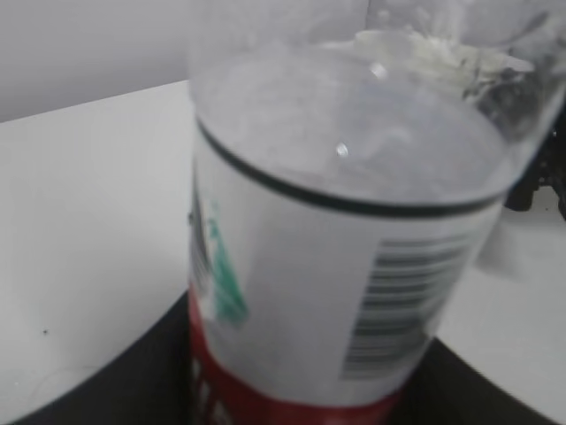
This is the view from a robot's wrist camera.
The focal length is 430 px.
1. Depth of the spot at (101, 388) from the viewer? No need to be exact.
7 centimeters
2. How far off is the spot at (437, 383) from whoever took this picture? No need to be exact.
8 centimeters
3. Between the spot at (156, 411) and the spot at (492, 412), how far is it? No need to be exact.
6 centimeters
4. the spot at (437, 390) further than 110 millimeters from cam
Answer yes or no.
no
